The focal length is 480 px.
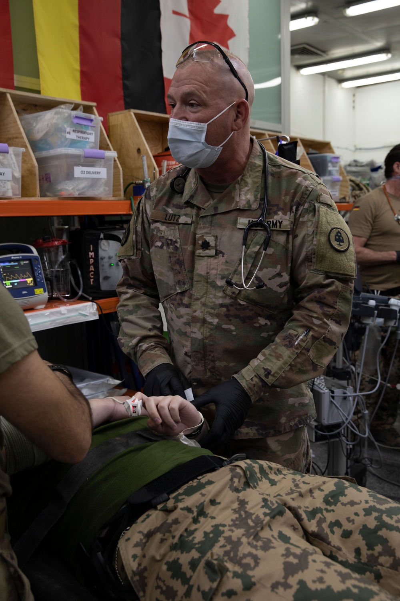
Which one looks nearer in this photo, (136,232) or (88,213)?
(136,232)

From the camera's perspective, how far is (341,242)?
55.9 inches

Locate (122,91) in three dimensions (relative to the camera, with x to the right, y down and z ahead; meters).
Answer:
(-0.57, -1.54, 3.56)

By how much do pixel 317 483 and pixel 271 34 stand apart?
191 inches

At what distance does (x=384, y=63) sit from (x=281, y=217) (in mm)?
10454

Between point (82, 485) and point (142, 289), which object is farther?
point (142, 289)

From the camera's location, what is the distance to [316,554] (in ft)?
2.92

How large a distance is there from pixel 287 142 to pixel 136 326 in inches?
53.9

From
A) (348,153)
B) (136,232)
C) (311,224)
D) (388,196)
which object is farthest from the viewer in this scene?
(348,153)

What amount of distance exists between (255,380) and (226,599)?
0.63 m

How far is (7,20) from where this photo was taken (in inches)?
113

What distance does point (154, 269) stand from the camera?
1.65 metres

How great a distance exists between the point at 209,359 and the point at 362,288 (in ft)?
6.91

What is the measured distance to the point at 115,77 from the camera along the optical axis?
351cm

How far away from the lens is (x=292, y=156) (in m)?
2.42

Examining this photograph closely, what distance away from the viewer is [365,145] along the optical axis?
480 inches

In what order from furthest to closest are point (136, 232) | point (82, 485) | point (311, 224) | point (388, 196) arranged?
point (388, 196), point (136, 232), point (311, 224), point (82, 485)

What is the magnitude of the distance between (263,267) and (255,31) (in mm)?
4052

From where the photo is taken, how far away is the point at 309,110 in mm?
10578

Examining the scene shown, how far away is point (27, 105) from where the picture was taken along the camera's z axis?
2.79 meters

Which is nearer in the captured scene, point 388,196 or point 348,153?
point 388,196

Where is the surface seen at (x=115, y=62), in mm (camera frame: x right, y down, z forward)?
(-614, -1731, 3512)

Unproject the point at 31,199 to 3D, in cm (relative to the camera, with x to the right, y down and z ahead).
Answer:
(-79, -47, 225)
